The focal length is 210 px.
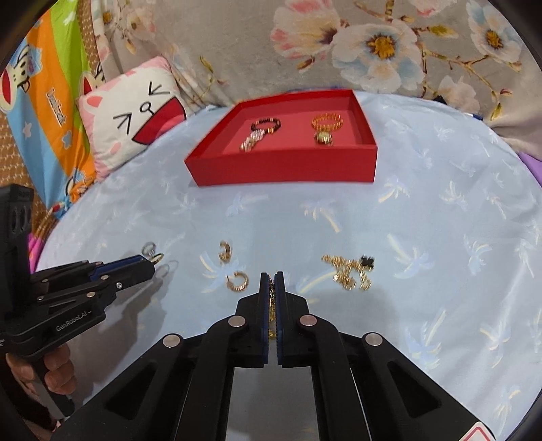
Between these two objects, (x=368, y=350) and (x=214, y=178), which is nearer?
(x=368, y=350)

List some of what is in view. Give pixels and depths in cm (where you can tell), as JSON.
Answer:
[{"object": "striped cartoon cushion", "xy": [44, 118]}, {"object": "red tray", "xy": [288, 170], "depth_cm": 23.7}, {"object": "gold chain necklace", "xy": [346, 272]}]

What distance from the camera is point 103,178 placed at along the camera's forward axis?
47.4 cm

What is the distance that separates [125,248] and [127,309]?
0.323 ft

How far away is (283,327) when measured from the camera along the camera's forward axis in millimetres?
77

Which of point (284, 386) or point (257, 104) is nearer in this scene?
point (284, 386)

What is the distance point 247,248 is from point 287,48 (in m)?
0.495

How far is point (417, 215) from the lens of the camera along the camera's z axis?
0.584ft

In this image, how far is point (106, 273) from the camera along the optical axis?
120 millimetres

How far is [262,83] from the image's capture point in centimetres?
49.0

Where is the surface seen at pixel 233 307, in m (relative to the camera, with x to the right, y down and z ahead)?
(-0.031, 0.063, 0.157)

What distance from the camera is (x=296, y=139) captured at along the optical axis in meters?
0.319

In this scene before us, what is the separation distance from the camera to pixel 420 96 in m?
0.345

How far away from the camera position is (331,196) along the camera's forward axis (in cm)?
22.2

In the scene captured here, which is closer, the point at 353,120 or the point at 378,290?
the point at 378,290

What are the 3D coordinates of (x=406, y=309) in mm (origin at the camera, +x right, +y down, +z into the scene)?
(100, 60, 124)

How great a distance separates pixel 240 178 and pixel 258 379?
8.78 inches

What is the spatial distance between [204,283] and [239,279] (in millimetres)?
34
